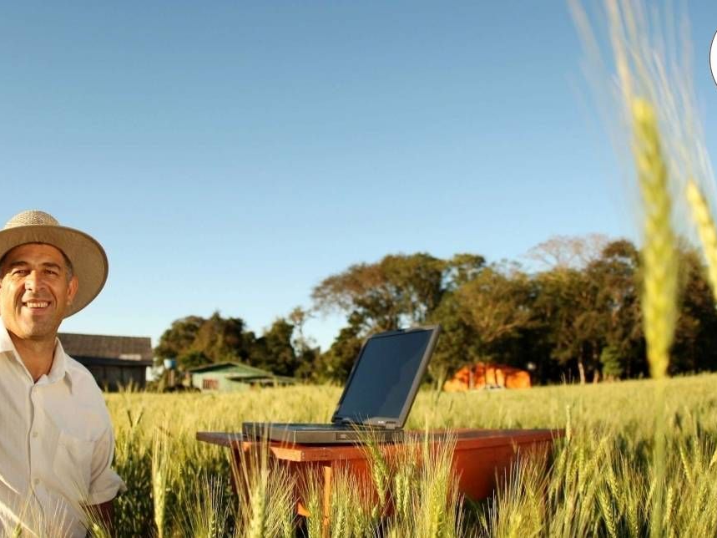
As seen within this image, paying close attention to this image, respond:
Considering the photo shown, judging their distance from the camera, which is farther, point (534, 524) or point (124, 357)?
point (124, 357)

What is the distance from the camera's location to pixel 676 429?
13.1 ft

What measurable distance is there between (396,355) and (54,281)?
1.42m

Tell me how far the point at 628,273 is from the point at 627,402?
30920 mm

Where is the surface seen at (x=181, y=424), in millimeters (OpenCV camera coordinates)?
(-1074, 945, 4135)

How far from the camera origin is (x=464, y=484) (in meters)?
2.52

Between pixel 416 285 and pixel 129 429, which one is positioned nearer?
pixel 129 429

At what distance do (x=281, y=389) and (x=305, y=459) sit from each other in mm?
6801

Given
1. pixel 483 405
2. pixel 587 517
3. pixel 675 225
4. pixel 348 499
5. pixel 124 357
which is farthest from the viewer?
pixel 124 357

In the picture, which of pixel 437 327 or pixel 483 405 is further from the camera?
pixel 483 405

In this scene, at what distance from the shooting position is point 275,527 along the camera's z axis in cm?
150

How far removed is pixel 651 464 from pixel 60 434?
244 centimetres

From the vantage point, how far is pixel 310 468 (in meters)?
2.10

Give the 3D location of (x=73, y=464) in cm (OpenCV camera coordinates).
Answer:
(-103, 70, 243)

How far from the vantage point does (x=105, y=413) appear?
2655 millimetres

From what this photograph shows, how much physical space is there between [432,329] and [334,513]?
1.26 metres

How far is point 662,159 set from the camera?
877 millimetres

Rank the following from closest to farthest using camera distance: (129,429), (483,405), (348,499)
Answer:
(348,499)
(129,429)
(483,405)

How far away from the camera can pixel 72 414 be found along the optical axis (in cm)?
251

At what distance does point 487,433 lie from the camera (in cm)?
292

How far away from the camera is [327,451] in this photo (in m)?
2.09

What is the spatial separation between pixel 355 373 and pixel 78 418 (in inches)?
50.9

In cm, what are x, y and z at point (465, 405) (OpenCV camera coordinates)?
(109, 141, 723)
